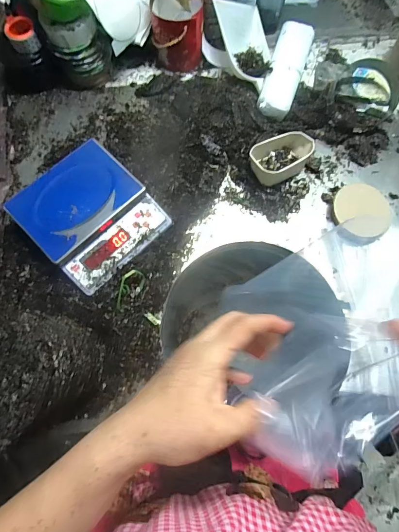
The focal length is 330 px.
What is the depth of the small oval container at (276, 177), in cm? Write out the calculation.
Edge pixels: (251, 169), (314, 141)
True span ≈ 19.5 cm
Apparent span = sqrt((314 - 251)^2 + (169 - 141)^2) = 69 px
Distance from the camera = focal length * true span / apparent span = 330 * 19.5 / 69 = 93.3 cm
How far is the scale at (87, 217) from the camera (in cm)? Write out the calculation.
Edge pixels: (49, 169), (130, 261)
True span ≈ 30.6 cm
Apparent span = sqrt((130 - 49)^2 + (261 - 169)^2) = 123 px
Distance from the camera = focal length * true span / apparent span = 330 * 30.6 / 123 = 82.1 cm
